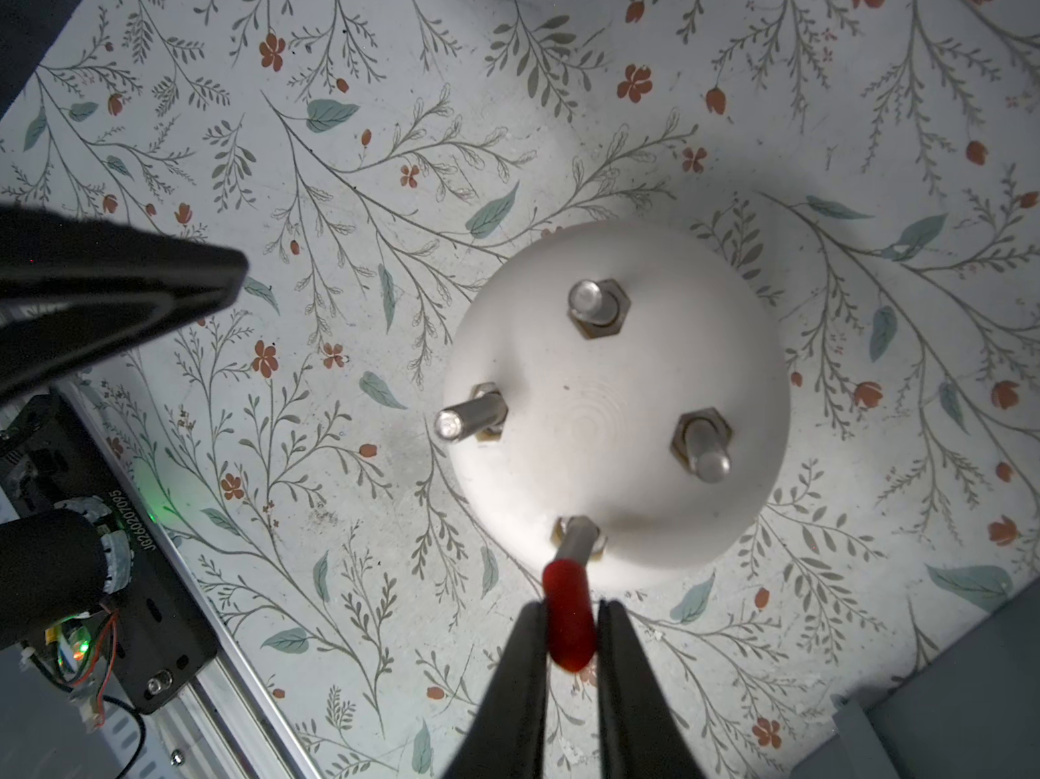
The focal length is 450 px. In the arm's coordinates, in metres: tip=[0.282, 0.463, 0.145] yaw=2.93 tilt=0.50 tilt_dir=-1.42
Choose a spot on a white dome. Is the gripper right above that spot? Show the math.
White dome: at (616, 406)
Going straight down, the gripper lands at: (580, 626)
Offset right in the image ≈ 0.006 m
Offset up in the image ≈ 0.043 m
Image right, in the arm's axes = (cos(yaw), sin(yaw)) = (cos(2.93), sin(2.93)) = (-0.978, 0.210)
Image up, in the arm's axes = (-sin(yaw), cos(yaw)) = (-0.210, -0.978)
Move = offset right × image right + offset up × image up = 0.006 × (-0.978, 0.210) + 0.043 × (-0.210, -0.978) = (-0.015, -0.041) m
New position = tip + move = (0.282, 0.463) + (-0.015, -0.041) = (0.267, 0.422) m
Length of the move = √((-0.015)² + (-0.041)²) = 0.044 m
Lined up (within 0.02 m)? 0.044 ≥ 0.02, so no
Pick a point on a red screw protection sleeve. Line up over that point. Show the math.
Red screw protection sleeve: at (565, 622)
Going straight down, the gripper lands at: (580, 626)
Offset right in the image ≈ 0.000 m
Offset up in the image ≈ 0.009 m
Image right, in the arm's axes = (cos(yaw), sin(yaw)) = (cos(2.93), sin(2.93)) = (-0.978, 0.210)
Image up, in the arm's axes = (-sin(yaw), cos(yaw)) = (-0.210, -0.978)
Move = offset right × image right + offset up × image up = 0.000 × (-0.978, 0.210) + 0.009 × (-0.210, -0.978) = (-0.002, -0.009) m
New position = tip + move = (0.282, 0.463) + (-0.002, -0.009) = (0.280, 0.454) m
Length of the move = √((-0.002)² + (-0.009)²) = 0.009 m
Lined up before moving (within 0.02 m)? 0.009 < 0.02, so yes
